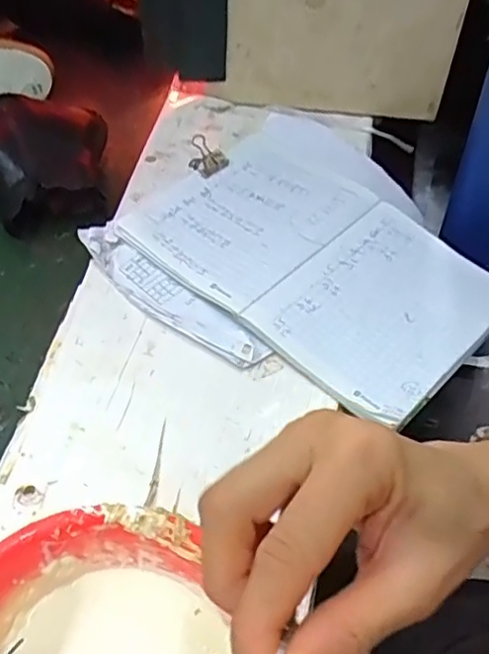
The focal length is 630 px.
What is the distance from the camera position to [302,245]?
0.59 metres

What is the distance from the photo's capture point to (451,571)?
22.0 centimetres

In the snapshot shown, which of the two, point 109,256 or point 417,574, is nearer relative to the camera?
point 417,574

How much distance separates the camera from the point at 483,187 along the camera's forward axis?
2.428ft

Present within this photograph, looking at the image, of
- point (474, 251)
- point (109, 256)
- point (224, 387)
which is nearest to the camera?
point (224, 387)

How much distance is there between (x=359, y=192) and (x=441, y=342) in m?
0.18

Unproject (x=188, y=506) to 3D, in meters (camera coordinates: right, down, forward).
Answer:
(-0.040, 0.127, 0.434)

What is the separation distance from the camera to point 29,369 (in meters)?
0.54

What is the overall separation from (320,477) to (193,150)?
1.711ft

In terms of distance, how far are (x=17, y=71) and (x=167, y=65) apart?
0.17 metres

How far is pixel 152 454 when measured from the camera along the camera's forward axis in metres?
0.46

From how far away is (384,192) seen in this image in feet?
2.11

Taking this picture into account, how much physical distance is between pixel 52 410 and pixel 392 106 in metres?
0.49

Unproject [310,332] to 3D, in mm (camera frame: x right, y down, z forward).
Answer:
(54, 6, 527)

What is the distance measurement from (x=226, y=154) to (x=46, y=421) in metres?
0.34

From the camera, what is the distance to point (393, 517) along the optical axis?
0.22m

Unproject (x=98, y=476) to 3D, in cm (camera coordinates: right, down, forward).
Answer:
(-10.7, 11.0, 44.8)

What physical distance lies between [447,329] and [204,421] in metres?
0.22

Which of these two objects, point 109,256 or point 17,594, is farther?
point 109,256

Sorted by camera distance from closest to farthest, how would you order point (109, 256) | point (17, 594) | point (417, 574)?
point (417, 574) → point (17, 594) → point (109, 256)

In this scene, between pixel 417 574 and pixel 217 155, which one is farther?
pixel 217 155

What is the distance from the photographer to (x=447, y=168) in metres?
0.83

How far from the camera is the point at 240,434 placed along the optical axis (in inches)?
18.62
